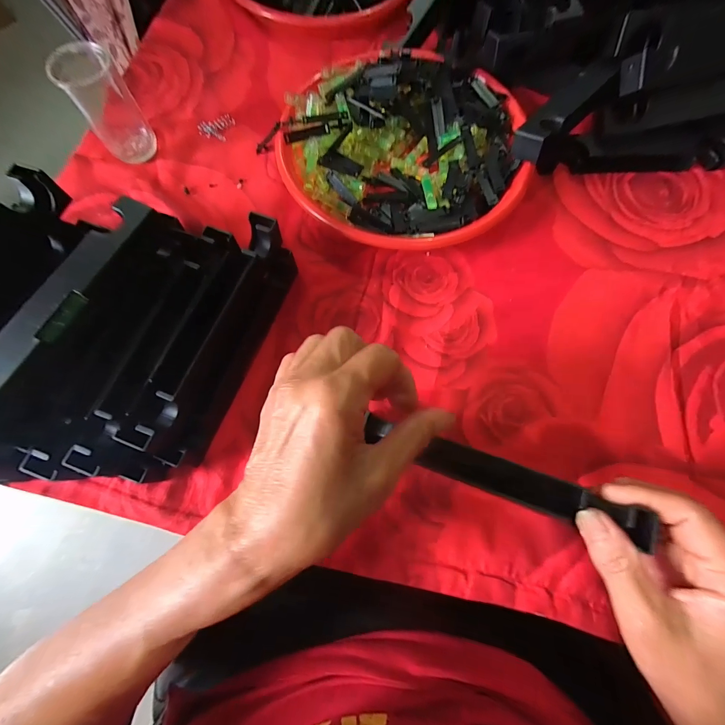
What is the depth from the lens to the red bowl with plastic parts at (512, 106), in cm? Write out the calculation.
Edges: (276, 165), (532, 165)
Physical size parallel to the image plane ≈ 26.2 cm
Size in pixels = 532 − 276 = 256 px
Focal length ≈ 340 px
Distance = focal length × physical size ÷ size in pixels = 340 × 26.2 ÷ 256 = 34.8 cm
